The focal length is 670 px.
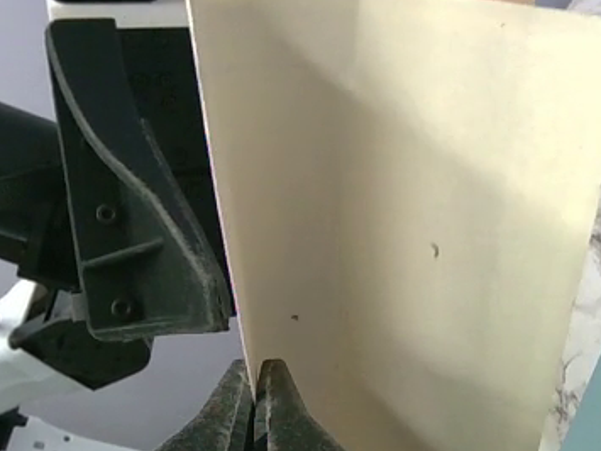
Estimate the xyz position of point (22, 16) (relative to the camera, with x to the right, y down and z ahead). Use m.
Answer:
(-0.271, -0.203, 0.658)

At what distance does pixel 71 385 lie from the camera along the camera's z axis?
1.229ft

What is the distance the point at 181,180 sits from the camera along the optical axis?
0.23 m

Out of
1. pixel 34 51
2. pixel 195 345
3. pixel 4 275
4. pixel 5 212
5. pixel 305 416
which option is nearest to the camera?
pixel 305 416

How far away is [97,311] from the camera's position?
0.652 ft

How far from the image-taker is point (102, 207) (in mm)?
207

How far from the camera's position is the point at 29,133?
0.926ft

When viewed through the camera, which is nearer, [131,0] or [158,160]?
[158,160]

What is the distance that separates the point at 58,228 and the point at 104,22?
113 mm

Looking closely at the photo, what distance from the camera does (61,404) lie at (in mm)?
826

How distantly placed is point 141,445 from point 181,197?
0.79m

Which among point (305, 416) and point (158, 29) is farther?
point (158, 29)

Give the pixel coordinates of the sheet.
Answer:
(420,212)

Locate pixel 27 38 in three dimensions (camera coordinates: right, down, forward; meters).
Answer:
(-0.269, -0.183, 0.664)

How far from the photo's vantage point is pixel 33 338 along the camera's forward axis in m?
0.35

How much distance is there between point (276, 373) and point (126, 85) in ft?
0.37

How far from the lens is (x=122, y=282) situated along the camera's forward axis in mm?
201

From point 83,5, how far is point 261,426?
17.3 centimetres
